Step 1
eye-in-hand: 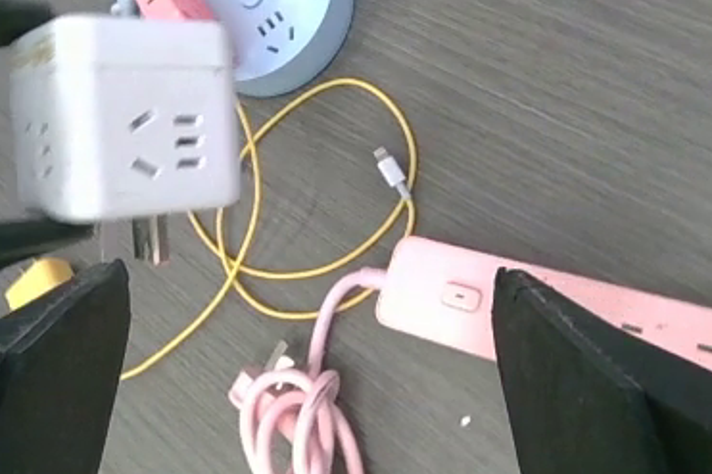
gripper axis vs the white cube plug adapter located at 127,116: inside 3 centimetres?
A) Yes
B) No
B
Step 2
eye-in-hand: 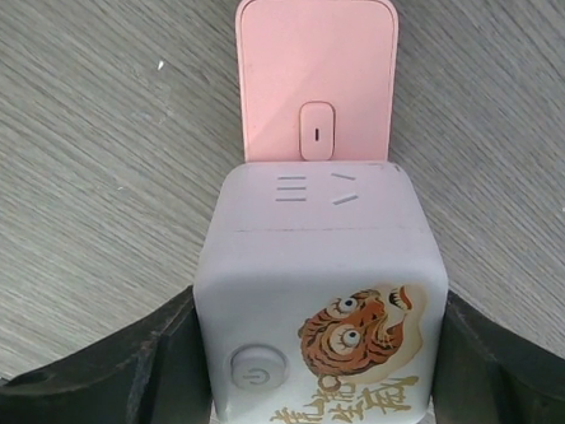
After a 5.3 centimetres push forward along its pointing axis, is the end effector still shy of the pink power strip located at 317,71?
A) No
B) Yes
A
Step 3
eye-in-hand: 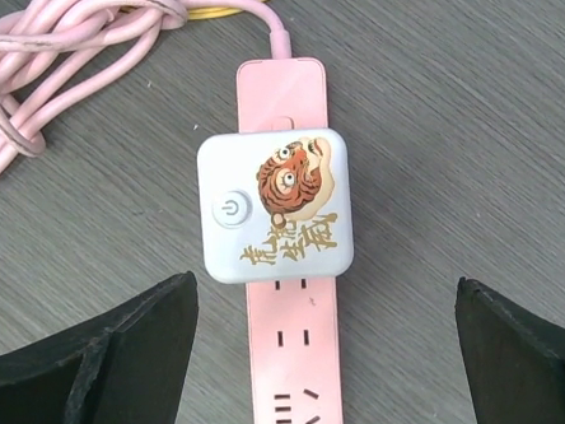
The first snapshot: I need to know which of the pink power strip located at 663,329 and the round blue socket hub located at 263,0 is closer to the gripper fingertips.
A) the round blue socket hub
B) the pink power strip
B
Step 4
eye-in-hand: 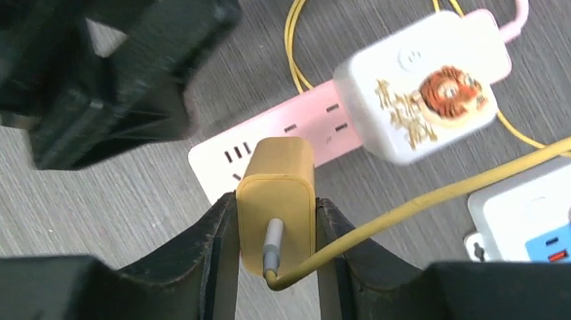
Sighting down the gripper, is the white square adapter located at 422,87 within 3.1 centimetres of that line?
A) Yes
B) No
B
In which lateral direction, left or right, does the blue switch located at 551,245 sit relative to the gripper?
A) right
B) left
A
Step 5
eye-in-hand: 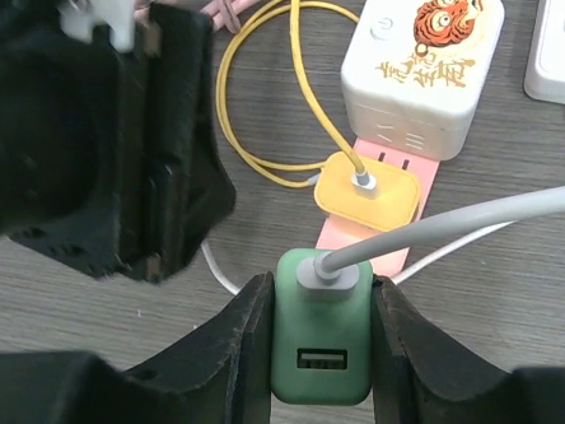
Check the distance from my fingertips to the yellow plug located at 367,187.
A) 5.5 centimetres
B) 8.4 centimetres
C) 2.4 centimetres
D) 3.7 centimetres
A
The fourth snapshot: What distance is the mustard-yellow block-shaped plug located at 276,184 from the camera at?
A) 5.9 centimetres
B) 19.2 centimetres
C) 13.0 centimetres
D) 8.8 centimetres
C
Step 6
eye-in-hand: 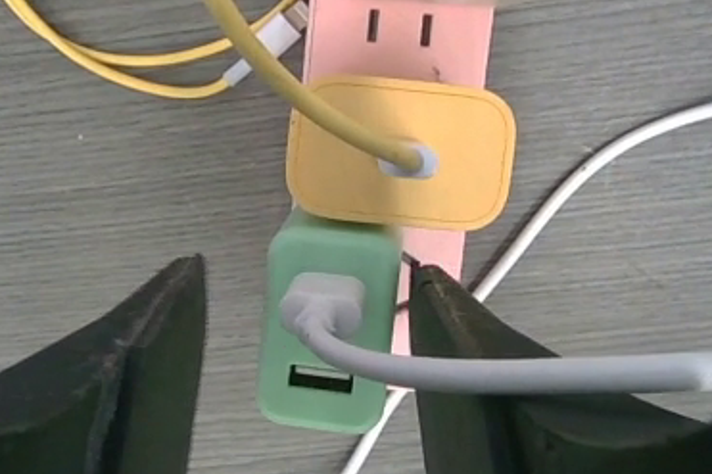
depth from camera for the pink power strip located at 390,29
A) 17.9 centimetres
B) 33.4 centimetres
A
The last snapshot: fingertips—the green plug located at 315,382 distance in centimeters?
2.0 centimetres
